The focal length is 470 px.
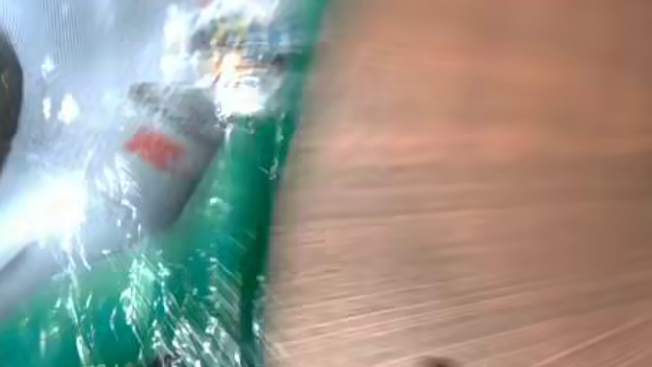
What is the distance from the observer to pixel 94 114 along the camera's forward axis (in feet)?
0.369

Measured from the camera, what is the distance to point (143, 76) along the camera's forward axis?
118mm

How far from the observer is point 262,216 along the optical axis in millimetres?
145

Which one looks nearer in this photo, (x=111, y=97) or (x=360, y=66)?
(x=111, y=97)

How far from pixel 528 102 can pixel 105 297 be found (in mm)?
187

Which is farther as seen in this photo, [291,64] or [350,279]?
[350,279]

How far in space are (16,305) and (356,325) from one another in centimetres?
11.4

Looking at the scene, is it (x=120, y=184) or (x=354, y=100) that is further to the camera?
(x=354, y=100)

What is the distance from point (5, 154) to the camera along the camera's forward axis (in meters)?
0.103

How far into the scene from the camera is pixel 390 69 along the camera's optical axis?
16.5cm

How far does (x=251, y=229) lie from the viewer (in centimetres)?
14.3

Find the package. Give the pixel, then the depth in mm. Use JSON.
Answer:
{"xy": [58, 209], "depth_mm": 110}

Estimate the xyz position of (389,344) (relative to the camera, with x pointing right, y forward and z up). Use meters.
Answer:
(0.026, 0.190, -0.066)

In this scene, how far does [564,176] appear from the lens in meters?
0.242

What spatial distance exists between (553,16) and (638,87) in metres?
0.094

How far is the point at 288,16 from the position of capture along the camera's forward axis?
0.455 feet

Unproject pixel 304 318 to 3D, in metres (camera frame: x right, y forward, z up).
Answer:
(-0.008, 0.162, -0.048)

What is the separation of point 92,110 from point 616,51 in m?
0.251
